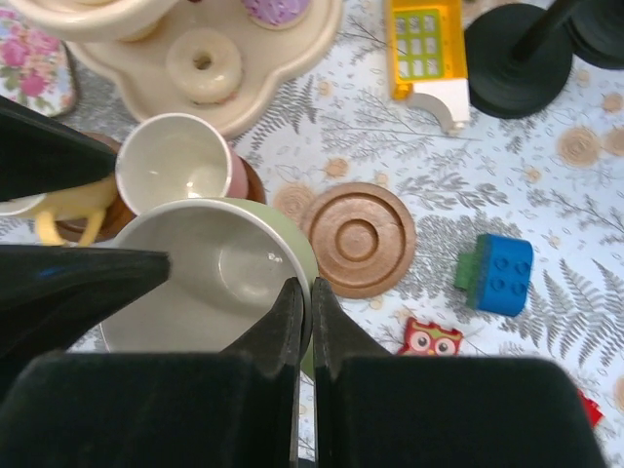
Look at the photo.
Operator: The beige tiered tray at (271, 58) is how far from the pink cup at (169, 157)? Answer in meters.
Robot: Roughly 0.147 meters
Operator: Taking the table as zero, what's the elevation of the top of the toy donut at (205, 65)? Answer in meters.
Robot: Roughly 0.034 meters
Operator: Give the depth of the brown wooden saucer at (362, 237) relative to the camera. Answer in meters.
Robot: Roughly 0.366 meters
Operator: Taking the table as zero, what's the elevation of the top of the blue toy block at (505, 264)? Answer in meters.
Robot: Roughly 0.080 meters
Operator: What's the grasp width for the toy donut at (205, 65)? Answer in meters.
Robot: Roughly 0.068 meters
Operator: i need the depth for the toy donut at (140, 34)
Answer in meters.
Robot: Roughly 0.371 meters
